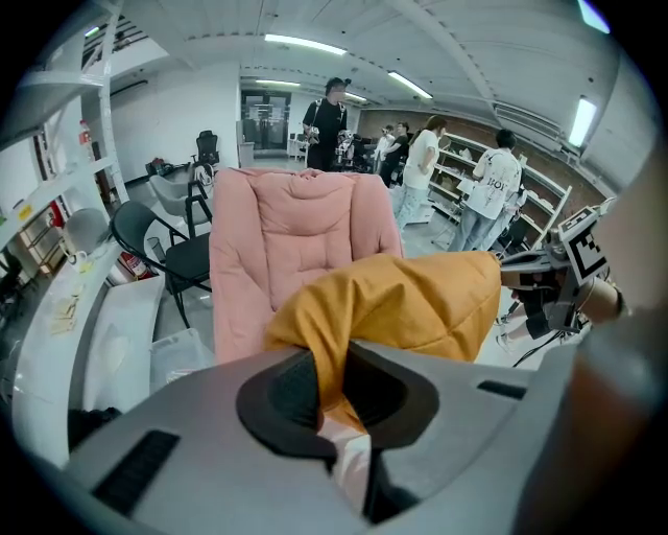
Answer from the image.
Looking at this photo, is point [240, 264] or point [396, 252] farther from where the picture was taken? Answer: Point [396, 252]
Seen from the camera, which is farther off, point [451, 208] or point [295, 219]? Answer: Point [451, 208]
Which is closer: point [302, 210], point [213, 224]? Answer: Point [213, 224]
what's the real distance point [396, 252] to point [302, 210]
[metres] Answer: Approx. 0.375 m
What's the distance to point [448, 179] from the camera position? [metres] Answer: Approx. 3.036 m
